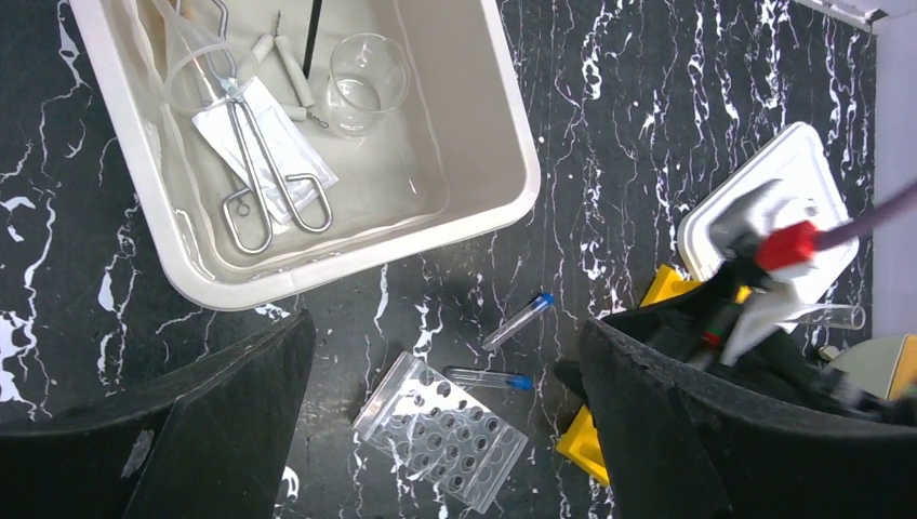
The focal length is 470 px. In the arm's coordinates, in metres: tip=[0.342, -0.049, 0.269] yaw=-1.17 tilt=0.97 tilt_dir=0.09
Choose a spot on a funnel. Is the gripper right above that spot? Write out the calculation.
Funnel: pixel (211, 65)
Where the gripper would land: (320, 294)
Gap right in the image ≈ -0.082 m
Gap up in the image ≈ 0.166 m
Image right, in the arm's axes = (cos(yaw), sin(yaw)) = (cos(-1.17), sin(-1.17)) = (0.390, -0.921)
Image up, in the arm's axes = (-sin(yaw), cos(yaw)) = (0.921, 0.390)
Move = gap right · image right + gap up · image up = -0.082 · (0.390, -0.921) + 0.166 · (0.921, 0.390) = (0.121, 0.140) m
New position = tip + move = (0.342, -0.049) + (0.121, 0.140) = (0.463, 0.091) m
Distance to move = √(0.121² + 0.140²) = 0.185 m
Lined up (within 0.02 m)? 0.185 ≥ 0.02, so no
